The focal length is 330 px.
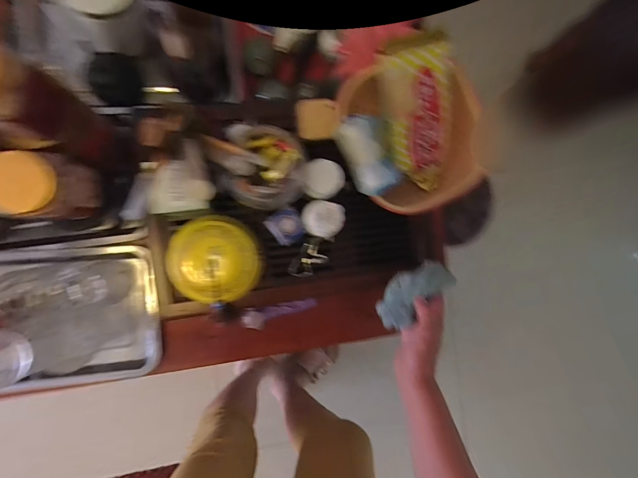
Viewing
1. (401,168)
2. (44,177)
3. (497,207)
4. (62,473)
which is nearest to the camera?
(44,177)

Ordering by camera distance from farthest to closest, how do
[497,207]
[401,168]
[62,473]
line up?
[497,207] > [62,473] > [401,168]

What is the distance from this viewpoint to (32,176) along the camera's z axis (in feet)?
1.062

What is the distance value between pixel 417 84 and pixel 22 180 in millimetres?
456

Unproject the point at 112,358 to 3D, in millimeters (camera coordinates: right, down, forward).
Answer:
(-333, 193, 535)

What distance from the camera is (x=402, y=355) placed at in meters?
0.433

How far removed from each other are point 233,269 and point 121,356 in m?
0.286

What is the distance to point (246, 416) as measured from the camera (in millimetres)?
679

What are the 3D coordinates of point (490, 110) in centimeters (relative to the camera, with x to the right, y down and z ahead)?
(65.8, -49.4, 127.3)

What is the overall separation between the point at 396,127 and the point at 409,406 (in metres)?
0.367

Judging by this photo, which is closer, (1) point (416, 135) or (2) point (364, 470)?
(1) point (416, 135)

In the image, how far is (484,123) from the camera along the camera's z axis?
1.301 meters

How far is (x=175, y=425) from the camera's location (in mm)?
1106

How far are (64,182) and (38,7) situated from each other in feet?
1.216

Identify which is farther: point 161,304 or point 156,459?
point 156,459

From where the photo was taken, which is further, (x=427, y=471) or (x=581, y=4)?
(x=581, y=4)

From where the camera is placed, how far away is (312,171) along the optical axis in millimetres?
428

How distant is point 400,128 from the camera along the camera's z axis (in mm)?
465

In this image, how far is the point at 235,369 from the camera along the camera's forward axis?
1026 millimetres

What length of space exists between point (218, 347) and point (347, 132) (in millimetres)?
418

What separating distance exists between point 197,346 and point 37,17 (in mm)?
581

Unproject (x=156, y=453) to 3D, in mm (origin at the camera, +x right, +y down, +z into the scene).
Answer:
(-520, 687, 1065)

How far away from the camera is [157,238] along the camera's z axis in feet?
1.638
